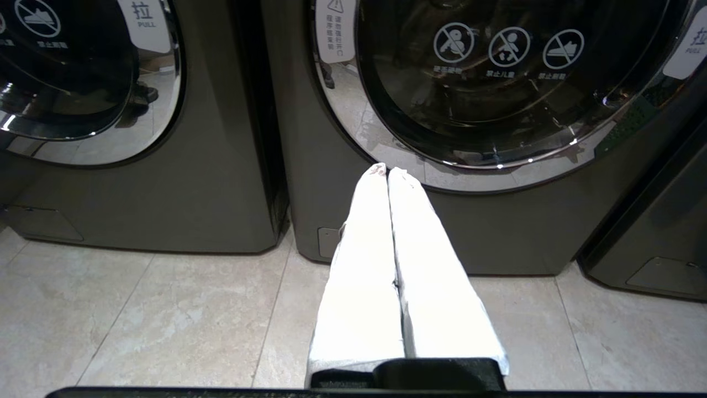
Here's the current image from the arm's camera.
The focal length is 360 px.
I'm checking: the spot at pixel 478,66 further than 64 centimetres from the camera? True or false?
false
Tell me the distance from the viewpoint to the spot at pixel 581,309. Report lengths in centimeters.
82.4
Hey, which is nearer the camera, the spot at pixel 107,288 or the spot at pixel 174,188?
spot at pixel 174,188
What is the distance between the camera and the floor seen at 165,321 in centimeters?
78.4
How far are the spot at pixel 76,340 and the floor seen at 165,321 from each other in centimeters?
17.9
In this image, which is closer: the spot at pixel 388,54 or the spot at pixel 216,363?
spot at pixel 388,54
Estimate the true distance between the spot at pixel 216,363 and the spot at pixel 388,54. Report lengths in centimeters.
66.1
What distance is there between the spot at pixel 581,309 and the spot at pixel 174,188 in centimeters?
92.6
